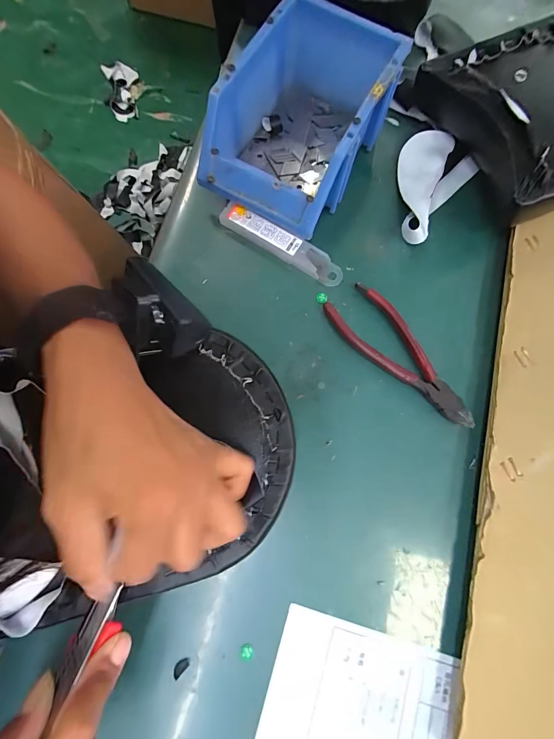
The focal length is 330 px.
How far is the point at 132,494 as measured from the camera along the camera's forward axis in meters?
0.146

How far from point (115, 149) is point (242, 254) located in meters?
1.280

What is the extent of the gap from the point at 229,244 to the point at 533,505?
0.342m

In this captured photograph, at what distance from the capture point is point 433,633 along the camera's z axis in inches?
9.65

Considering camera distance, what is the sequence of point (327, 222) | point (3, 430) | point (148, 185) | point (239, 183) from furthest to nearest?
point (148, 185)
point (327, 222)
point (239, 183)
point (3, 430)

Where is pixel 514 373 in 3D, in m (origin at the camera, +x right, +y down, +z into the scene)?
(0.204, 0.003, 0.279)

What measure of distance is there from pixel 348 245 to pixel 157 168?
113.9cm

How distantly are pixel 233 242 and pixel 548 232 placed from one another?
304mm

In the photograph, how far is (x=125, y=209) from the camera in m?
1.129

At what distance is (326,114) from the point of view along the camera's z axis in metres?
0.346

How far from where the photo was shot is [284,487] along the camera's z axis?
0.715 feet

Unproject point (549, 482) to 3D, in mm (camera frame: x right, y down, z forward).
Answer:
(216, 89, 259)

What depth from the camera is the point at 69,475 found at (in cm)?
14.4

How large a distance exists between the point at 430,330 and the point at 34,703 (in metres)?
0.362

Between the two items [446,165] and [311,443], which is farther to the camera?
[446,165]

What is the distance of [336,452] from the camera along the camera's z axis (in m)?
0.274

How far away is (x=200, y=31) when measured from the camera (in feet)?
4.018

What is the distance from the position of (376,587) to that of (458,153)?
0.422 meters

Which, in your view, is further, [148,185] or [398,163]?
[148,185]

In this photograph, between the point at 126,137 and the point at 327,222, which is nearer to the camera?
the point at 327,222

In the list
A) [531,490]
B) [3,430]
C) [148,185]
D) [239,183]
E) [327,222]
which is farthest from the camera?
[148,185]

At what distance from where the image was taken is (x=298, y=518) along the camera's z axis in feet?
0.848

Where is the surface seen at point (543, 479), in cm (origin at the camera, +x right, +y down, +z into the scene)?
(21.2, 8.7, 26.0)
